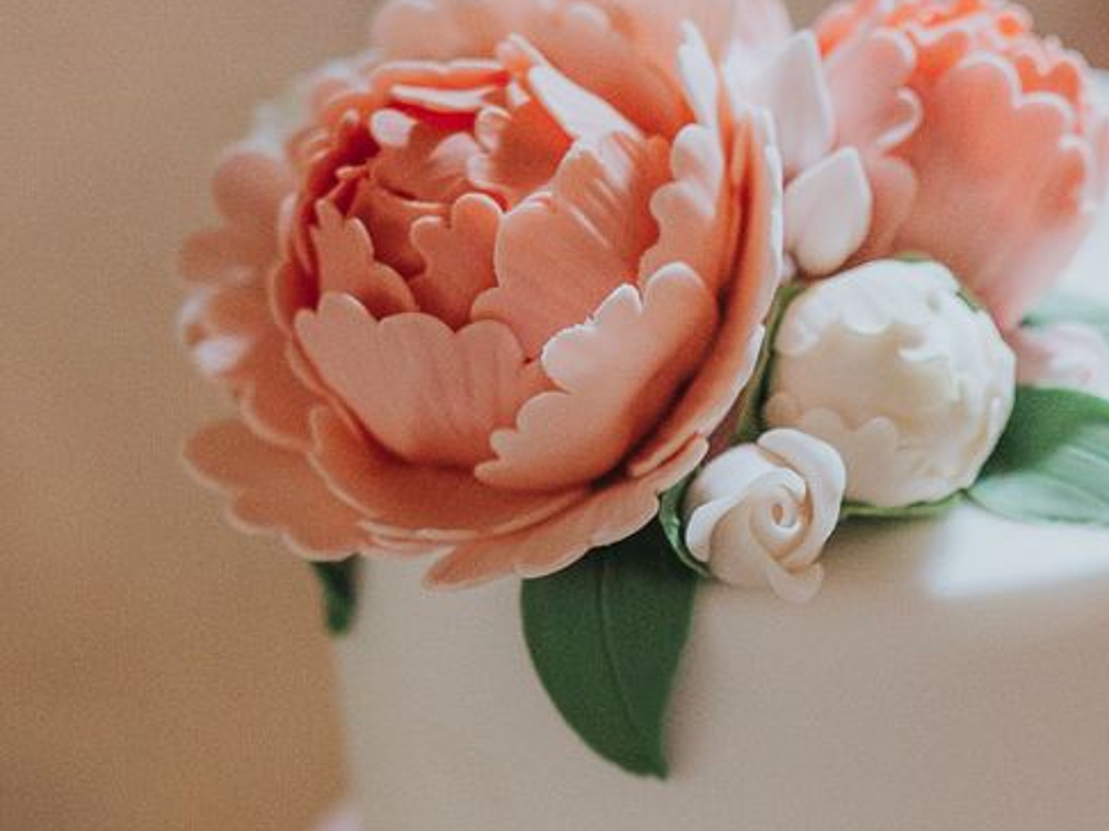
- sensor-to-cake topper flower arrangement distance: 45.4 cm
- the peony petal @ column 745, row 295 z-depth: 46.2 cm
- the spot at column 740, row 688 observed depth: 47.5 cm
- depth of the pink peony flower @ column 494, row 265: 45.8 cm
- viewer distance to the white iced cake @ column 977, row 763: 47.6 cm
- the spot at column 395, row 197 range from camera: 46.5 cm
